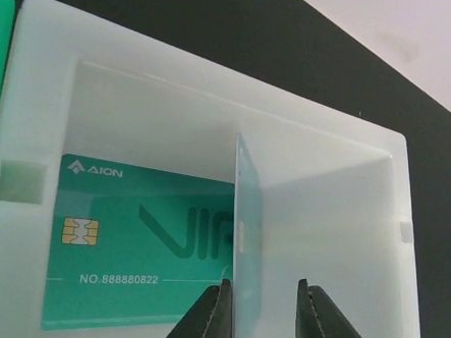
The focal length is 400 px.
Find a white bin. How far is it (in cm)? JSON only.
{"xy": [29, 123], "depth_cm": 6.7}
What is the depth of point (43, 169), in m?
0.07
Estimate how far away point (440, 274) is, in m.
0.28
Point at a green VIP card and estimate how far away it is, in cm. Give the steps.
Pixel: (139, 236)
Edge pixels: (133, 325), (151, 169)
Size in pixels = sqrt((151 - 133)^2 + (325 - 169)^2) = 157 px
Physical size: about 5.6 cm
Distance from the camera = focal length * physical size / size in pixels = 400 * 5.6 / 157 = 14.3 cm
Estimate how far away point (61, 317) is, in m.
0.12
